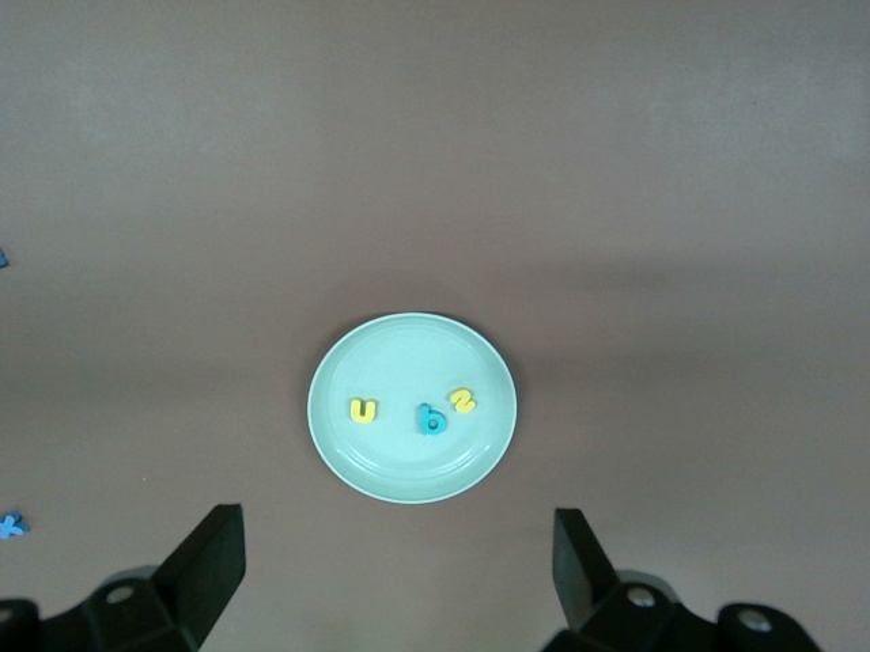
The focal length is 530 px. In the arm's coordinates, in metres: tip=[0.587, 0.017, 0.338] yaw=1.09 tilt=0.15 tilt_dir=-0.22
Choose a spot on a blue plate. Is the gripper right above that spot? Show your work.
Blue plate: pixel (412, 397)
Where the gripper would land: (409, 299)
Offset right in the image ≈ 0.001 m
Offset up in the image ≈ -0.097 m
Image right, in the arm's axes = (cos(yaw), sin(yaw)) = (cos(1.09), sin(1.09)) = (0.462, 0.887)
Image up, in the arm's axes = (-sin(yaw), cos(yaw)) = (-0.887, 0.462)
Move = offset right × image right + offset up × image up = 0.001 × (0.462, 0.887) + (-0.097) × (-0.887, 0.462) = (0.087, -0.044) m
Goal = tip + move = (0.587, 0.017) + (0.087, -0.044) = (0.674, -0.027) m
Length of the move = √(0.087² + (-0.044)²) = 0.097 m
Lined up (within 0.02 m)? 0.097 ≥ 0.02, so no
